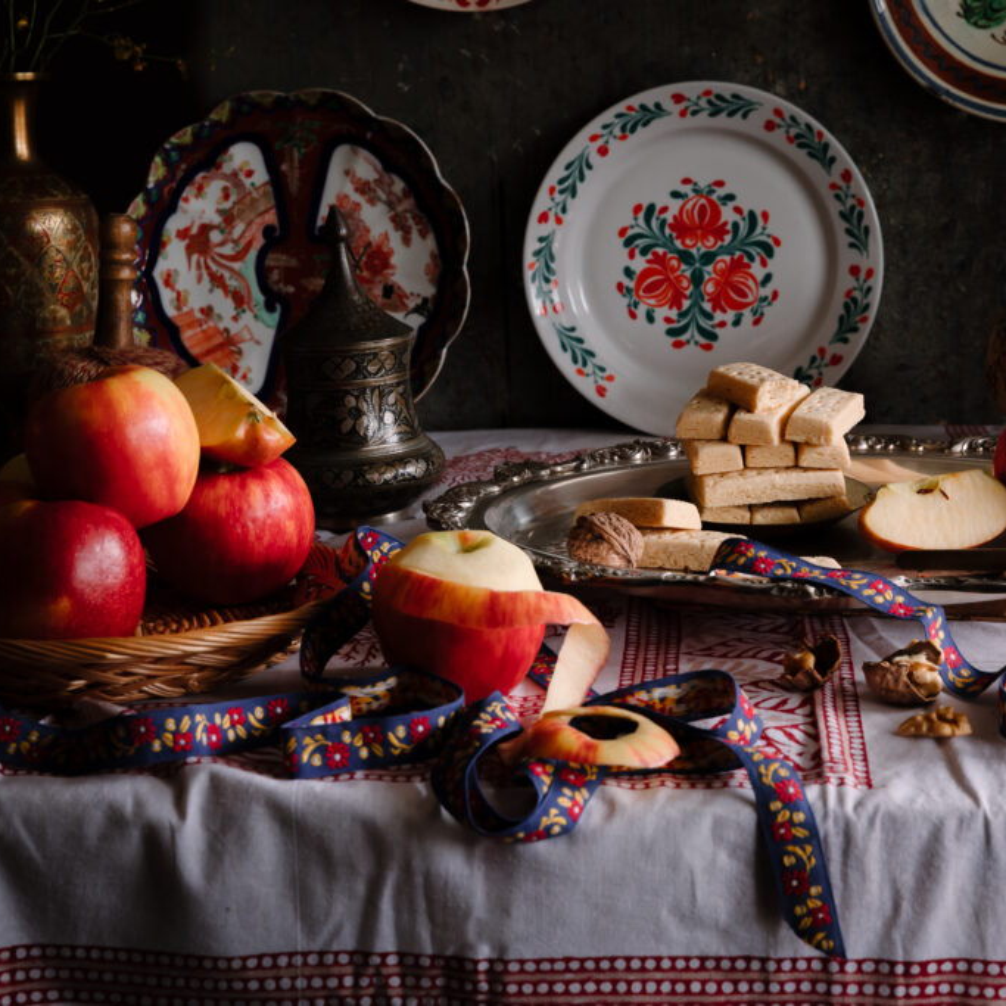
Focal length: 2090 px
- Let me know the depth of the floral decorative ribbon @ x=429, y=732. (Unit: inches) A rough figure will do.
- around 33 inches
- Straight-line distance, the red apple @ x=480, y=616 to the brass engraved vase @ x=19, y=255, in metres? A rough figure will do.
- around 0.55 metres
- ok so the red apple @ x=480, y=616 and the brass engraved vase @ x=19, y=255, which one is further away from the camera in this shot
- the brass engraved vase
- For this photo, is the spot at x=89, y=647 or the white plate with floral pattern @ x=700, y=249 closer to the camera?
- the spot at x=89, y=647
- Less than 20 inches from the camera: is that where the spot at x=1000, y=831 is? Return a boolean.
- false
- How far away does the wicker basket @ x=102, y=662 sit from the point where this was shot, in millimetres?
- around 864 millimetres
